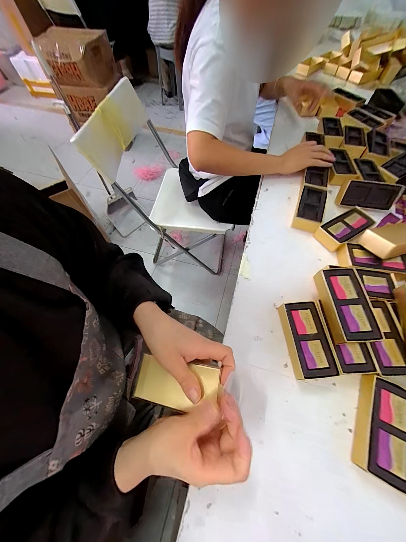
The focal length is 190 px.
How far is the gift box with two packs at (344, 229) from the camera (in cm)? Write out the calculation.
Opposite edges: (320, 243), (365, 213)
True span ≈ 11.5 cm
Span in the image = √((365 − 320)² + (243 − 213)²) = 54 px
Distance = focal length × true span / span in the image = 190 × 11.5 / 54 = 40.5 cm
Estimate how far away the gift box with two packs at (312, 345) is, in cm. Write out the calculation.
Opposite edges: (298, 302), (318, 378)
True span ≈ 12.8 cm
Span in the image = √((318 − 298)² + (378 − 302)²) = 79 px
Distance = focal length × true span / span in the image = 190 × 12.8 / 79 = 30.8 cm
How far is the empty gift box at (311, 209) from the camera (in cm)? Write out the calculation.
Opposite edges: (317, 187), (305, 231)
True span ≈ 10.4 cm
Span in the image = √((317 − 305)² + (231 − 187)²) = 46 px
Distance = focal length × true span / span in the image = 190 × 10.4 / 46 = 43.0 cm
